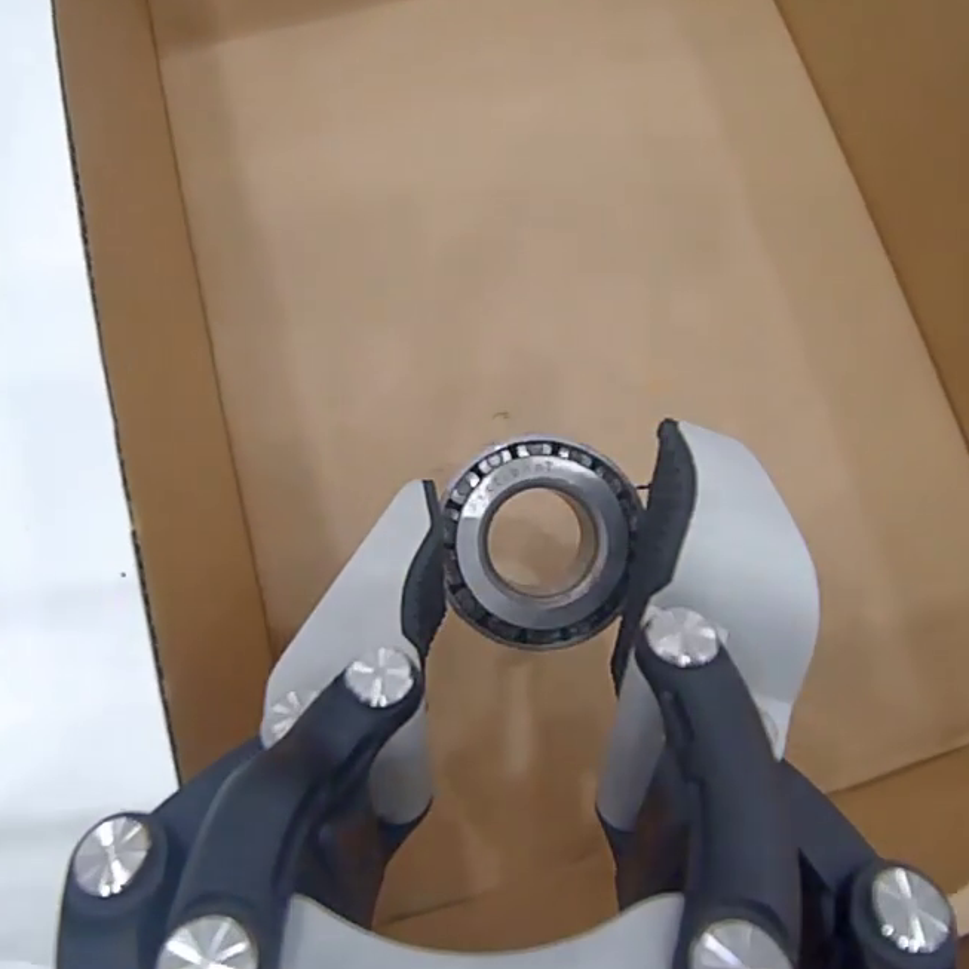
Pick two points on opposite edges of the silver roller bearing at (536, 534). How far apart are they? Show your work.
Physical span ≈ 3.8 cm
Edges: (516, 647), (554, 438)
Span in the image = √((554 − 516)² + (647 − 438)²) = 212 px
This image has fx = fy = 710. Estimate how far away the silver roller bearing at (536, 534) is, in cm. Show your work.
Depth = focal length × physical span / span in the image = 710 × 3.8 / 212 = 12.7 cm
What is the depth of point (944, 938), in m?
0.06
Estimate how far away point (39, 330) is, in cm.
20.7
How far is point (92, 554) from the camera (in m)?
0.19
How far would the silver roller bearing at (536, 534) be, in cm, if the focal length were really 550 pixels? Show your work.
Depth = focal length × physical span / span in the image = 550 × 3.8 / 212 = 9.9 cm
